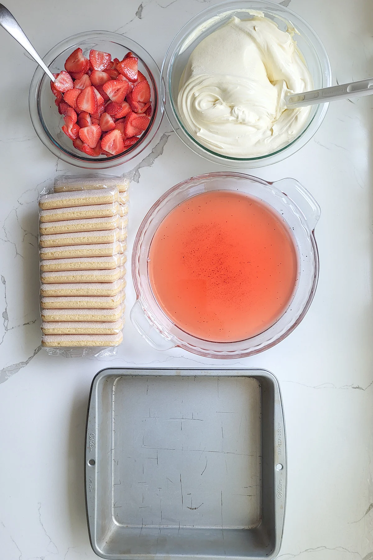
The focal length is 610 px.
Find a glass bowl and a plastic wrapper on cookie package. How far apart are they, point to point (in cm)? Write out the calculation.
Glass bowl: pixel (298, 226), depth ≈ 81.2 cm
Plastic wrapper on cookie package: pixel (82, 263), depth ≈ 78.9 cm
Gap across the image ≈ 28.8 cm
Depth gap = 81.2 − 78.9 = 2.3 cm
Total distance = √(gap across the image² + depth gap²) = √(28.8² + 2.3²) = 28.9 cm
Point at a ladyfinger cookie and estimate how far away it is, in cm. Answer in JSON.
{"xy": [83, 289], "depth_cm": 79.1}
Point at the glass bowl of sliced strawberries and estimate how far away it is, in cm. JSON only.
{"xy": [97, 100], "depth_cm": 79.3}
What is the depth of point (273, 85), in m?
0.744
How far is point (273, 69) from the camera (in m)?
0.733
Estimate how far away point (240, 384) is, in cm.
82.7
